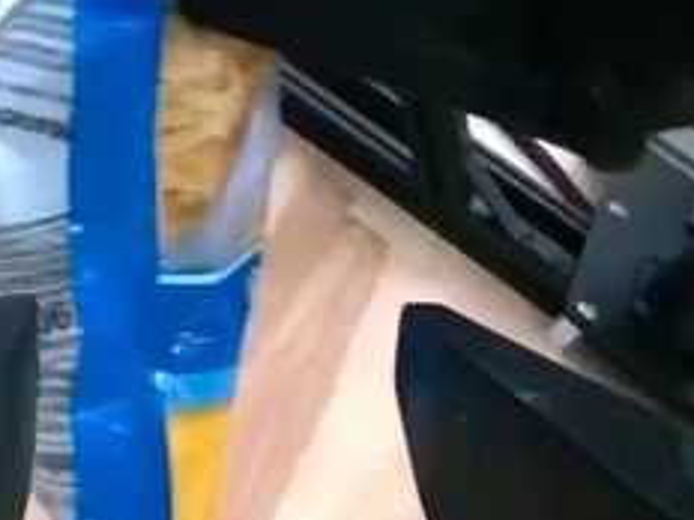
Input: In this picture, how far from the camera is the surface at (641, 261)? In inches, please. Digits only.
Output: 22.1
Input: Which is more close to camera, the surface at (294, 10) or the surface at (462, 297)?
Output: surface at (294, 10)
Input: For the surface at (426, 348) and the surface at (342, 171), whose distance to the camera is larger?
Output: surface at (342, 171)
